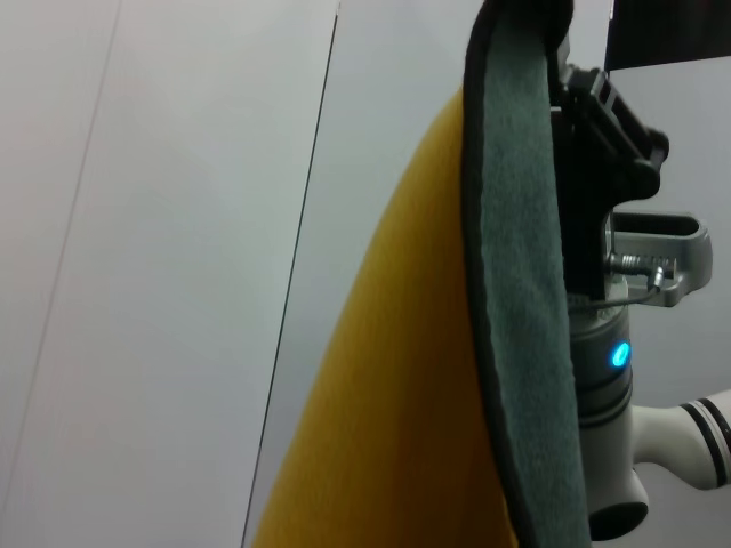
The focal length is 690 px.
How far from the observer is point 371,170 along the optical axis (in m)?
1.028

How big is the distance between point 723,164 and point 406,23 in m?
0.827

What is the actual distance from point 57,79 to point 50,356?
0.804 ft

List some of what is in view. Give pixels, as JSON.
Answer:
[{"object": "towel", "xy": [515, 319]}]

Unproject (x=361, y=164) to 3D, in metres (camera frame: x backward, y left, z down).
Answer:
(-1.034, -0.005, -0.167)

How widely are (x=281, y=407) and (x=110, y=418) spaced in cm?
31.0

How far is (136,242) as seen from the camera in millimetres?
720

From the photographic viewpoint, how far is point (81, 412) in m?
0.668

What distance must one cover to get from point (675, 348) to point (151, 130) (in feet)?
3.711

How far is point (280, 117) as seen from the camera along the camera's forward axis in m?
0.966

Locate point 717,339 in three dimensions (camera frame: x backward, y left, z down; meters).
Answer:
(-1.393, -0.713, 0.124)

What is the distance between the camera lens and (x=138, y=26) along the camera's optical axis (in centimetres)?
70.1

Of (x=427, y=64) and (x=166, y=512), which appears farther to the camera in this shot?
(x=427, y=64)

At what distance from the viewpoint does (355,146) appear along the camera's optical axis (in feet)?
3.420

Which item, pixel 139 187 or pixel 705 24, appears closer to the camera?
pixel 139 187

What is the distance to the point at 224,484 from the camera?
898mm

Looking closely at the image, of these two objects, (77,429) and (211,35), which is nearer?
(77,429)

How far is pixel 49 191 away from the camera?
2.016ft
